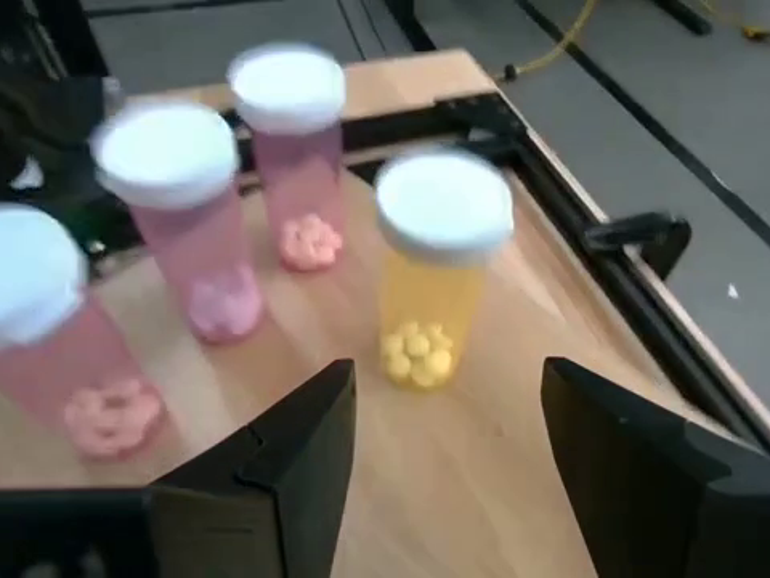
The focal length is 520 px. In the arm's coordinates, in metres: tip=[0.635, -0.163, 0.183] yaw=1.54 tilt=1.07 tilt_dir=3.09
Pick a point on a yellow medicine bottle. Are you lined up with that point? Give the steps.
Yellow medicine bottle: pixel (441, 190)
Where the gripper would land if it went straight down: (443, 440)
Error right in the picture ≈ -0.006 m
Error up in the picture ≈ 0.023 m
Picture right, in the arm's axes = (cos(yaw), sin(yaw)) = (cos(1.54), sin(1.54)) = (0.031, 1.000)
Picture up, in the arm's axes = (-sin(yaw), cos(yaw)) = (-1.000, 0.031)
Move = error right · picture right + error up · picture up = -0.006 · (0.031, 1.000) + 0.023 · (-1.000, 0.031) = (-0.023, -0.005) m
Goal = tip + move = (0.635, -0.163) + (-0.023, -0.005) = (0.612, -0.168) m
Distance to move = √((-0.023)² + (-0.005)²) = 0.024 m
Lined up (within 0.02 m)? 0.024 ≥ 0.02, so no
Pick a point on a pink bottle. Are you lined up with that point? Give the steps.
Pink bottle: pixel (286, 77)
Where the gripper would land if it went straight down: (443, 440)
Error right in the picture ≈ -0.042 m
Error up in the picture ≈ 0.059 m
Picture right, in the arm's axes = (cos(yaw), sin(yaw)) = (cos(1.54), sin(1.54)) = (0.031, 1.000)
Picture up, in the arm's axes = (-sin(yaw), cos(yaw)) = (-1.000, 0.031)
Move = error right · picture right + error up · picture up = -0.042 · (0.031, 1.000) + 0.059 · (-1.000, 0.031) = (-0.060, -0.040) m
Goal = tip + move = (0.635, -0.163) + (-0.060, -0.040) = (0.575, -0.203) m
Distance to move = √((-0.060)² + (-0.040)²) = 0.072 m
Lined up (within 0.02 m)? 0.072 ≥ 0.02, so no
